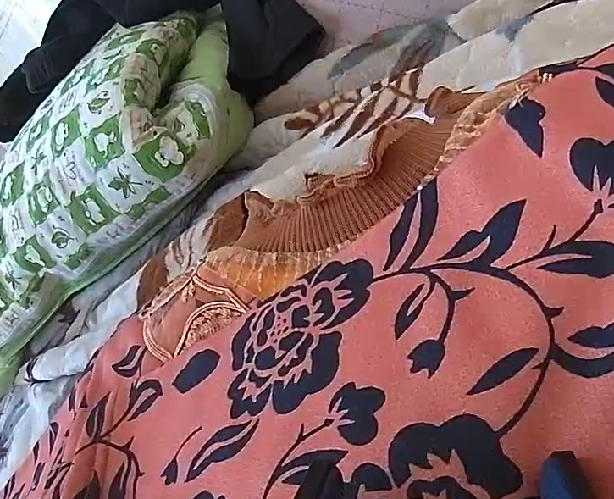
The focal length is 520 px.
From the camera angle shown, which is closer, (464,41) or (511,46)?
(511,46)

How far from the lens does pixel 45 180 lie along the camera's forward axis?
16.63 inches

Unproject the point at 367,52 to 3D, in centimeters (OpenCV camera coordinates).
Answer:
(4.0, -15.3, 38.2)

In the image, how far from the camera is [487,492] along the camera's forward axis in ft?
0.332

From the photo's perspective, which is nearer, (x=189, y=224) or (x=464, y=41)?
(x=464, y=41)

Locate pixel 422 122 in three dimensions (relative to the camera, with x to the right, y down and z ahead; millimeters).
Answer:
(46, -54, 209)

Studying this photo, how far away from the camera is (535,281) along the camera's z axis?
12.8 centimetres

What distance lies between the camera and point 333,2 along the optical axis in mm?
389

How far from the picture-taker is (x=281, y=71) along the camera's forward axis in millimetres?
417

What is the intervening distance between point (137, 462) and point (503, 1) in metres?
0.353

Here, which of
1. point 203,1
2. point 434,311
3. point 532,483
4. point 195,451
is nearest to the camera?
point 532,483

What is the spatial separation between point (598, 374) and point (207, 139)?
1.113 feet

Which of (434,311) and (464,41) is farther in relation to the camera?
(464,41)

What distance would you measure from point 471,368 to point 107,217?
36.0 cm

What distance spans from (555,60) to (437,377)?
189 mm

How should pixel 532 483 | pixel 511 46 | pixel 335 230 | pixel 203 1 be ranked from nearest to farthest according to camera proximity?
pixel 532 483, pixel 335 230, pixel 511 46, pixel 203 1

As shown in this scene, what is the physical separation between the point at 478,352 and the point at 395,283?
44 mm

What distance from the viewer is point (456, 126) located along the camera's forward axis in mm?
187

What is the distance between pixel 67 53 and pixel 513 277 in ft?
1.758

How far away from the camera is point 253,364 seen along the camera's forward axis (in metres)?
0.194

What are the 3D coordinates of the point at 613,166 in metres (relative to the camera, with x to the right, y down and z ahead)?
(0.083, -0.026, 0.126)

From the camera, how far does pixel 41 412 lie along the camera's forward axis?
42.3 cm

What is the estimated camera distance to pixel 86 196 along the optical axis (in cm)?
40.6
